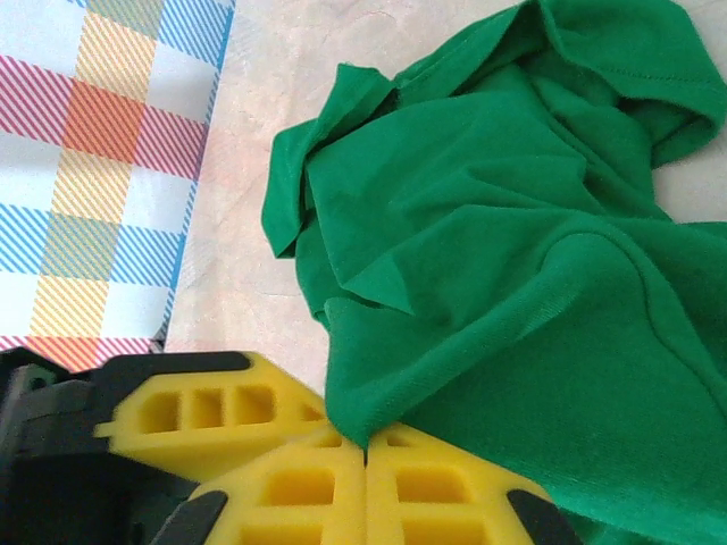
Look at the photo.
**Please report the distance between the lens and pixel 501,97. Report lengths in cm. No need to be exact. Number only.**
22

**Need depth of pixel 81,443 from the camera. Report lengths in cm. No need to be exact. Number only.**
11

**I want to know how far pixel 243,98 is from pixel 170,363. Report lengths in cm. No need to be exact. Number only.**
50

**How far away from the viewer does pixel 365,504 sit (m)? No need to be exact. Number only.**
0.06

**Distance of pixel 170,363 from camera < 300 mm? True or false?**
true

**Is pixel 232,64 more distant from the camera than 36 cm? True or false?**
true

